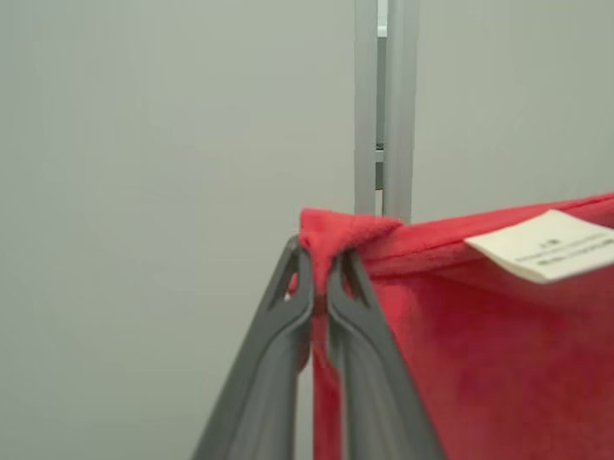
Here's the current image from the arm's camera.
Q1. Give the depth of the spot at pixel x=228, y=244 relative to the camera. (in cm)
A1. 47.0

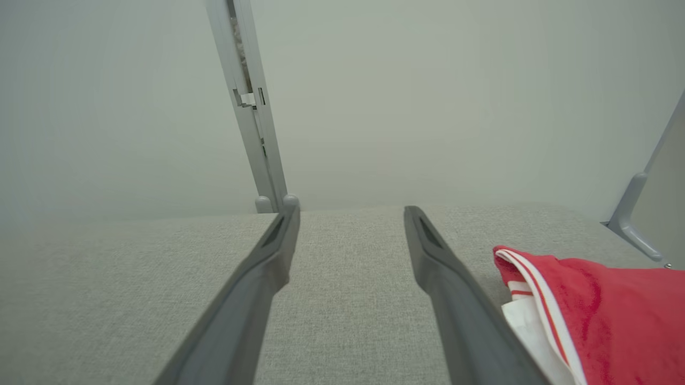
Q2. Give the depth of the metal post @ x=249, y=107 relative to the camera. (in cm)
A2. 57.7

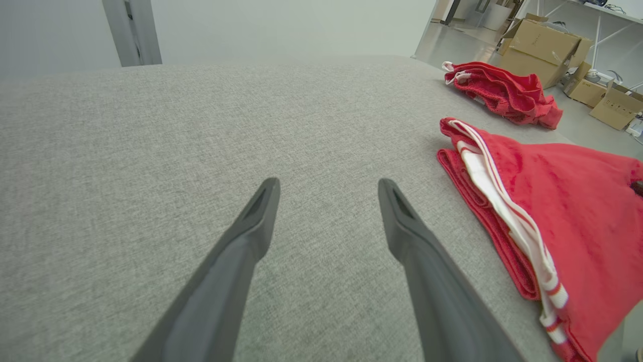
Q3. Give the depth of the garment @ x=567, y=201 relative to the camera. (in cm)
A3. 18.1

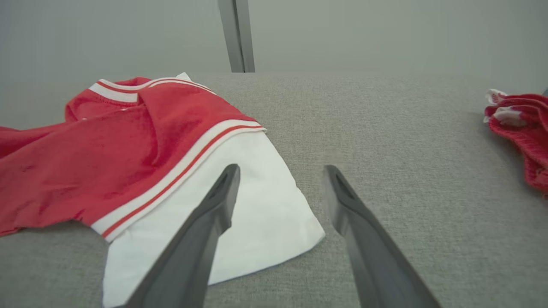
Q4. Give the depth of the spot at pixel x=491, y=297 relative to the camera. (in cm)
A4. 11.2

